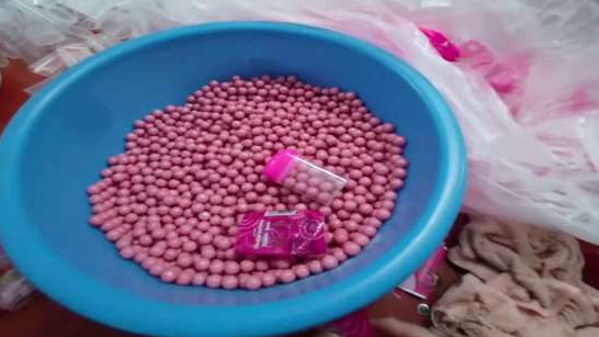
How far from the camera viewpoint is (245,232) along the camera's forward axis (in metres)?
0.268

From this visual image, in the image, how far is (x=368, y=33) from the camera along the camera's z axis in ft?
0.955

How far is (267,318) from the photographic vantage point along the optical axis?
0.193 m

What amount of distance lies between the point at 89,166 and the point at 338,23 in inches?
11.04

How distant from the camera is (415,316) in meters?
0.297

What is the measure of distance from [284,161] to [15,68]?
0.418 m

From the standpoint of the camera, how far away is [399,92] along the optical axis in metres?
0.291

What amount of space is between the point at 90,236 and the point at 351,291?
0.631 feet

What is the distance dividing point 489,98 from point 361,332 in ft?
0.782

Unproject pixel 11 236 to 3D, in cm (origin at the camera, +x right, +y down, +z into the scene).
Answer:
(-16.7, 5.1, 20.9)

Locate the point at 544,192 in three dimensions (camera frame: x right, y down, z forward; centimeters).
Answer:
(17.8, 2.2, 26.4)

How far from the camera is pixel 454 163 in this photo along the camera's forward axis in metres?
0.241

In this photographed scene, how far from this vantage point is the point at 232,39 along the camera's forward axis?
0.314m

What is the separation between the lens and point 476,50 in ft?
1.265

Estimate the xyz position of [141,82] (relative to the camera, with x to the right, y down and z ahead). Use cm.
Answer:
(-15.6, -11.3, 32.6)

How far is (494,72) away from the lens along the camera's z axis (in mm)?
371
